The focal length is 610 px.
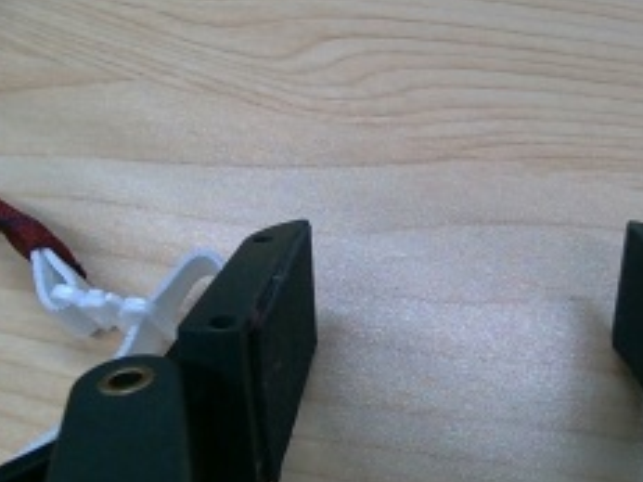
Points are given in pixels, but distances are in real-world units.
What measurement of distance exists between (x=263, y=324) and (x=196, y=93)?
0.286ft

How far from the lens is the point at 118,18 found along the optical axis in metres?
0.159

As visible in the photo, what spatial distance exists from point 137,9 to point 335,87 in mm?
58

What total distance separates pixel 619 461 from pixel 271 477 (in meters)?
0.057

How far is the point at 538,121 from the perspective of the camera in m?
0.128

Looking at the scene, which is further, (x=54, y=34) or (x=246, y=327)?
(x=54, y=34)

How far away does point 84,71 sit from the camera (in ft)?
0.496

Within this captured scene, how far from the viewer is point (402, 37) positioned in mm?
145

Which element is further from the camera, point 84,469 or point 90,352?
point 90,352

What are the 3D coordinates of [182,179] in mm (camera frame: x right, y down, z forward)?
(-28, -13, 131)

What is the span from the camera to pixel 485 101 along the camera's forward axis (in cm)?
13.2

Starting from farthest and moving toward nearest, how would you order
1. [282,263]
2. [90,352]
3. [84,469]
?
1. [90,352]
2. [282,263]
3. [84,469]

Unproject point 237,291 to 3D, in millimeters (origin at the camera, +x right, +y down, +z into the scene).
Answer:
(-10, 6, 76)

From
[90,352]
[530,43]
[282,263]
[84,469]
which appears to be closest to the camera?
[84,469]

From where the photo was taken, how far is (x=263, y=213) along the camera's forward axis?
0.125m

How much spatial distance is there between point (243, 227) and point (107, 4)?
0.079m

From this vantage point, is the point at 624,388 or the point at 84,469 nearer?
the point at 84,469

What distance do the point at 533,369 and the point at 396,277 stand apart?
0.098 ft

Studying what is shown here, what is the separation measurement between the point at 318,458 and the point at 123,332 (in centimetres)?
3.9

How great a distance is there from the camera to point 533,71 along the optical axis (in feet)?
0.444

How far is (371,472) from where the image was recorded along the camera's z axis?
9.7cm

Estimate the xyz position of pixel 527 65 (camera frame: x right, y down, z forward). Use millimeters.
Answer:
(48, -41, 136)

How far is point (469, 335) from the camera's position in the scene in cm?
10.6
